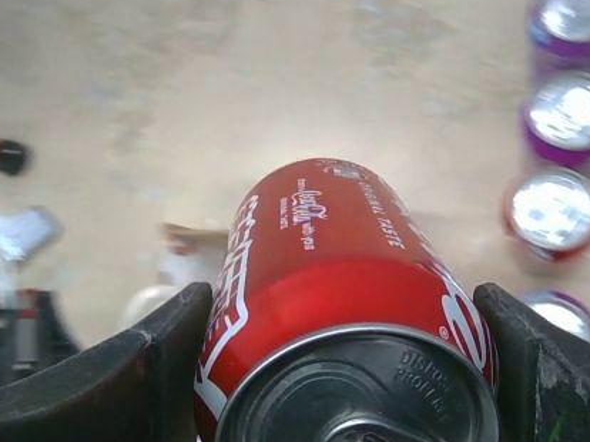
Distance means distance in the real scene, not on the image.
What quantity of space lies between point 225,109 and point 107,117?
15.0 cm

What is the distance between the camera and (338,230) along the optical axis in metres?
0.128

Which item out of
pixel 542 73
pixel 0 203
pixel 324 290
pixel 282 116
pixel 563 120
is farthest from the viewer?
pixel 0 203

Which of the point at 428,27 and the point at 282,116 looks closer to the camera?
the point at 428,27

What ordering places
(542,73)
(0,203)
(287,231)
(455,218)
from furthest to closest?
1. (0,203)
2. (455,218)
3. (542,73)
4. (287,231)

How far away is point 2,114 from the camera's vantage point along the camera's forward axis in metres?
0.719

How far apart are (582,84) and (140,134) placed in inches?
17.81

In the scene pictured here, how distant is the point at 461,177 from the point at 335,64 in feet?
0.569

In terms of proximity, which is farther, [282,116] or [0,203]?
[0,203]

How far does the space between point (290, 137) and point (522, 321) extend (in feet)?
1.522

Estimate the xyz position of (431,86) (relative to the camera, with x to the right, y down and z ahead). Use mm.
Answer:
(128, -126, 517)

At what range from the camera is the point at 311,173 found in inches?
6.88

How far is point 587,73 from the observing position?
0.355 m

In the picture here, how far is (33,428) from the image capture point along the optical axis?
6.7 centimetres

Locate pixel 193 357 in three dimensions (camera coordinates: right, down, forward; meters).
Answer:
(-0.023, 0.031, 0.128)

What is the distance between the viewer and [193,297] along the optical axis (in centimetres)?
13.7

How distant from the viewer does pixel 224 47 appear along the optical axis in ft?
2.015

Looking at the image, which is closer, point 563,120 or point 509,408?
point 509,408

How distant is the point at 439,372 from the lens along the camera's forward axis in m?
0.101

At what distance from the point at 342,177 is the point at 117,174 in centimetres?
50.6

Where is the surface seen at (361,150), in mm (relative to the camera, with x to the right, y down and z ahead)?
(63, -67, 529)

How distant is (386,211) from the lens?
0.487 ft

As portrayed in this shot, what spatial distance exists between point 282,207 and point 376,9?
462 millimetres
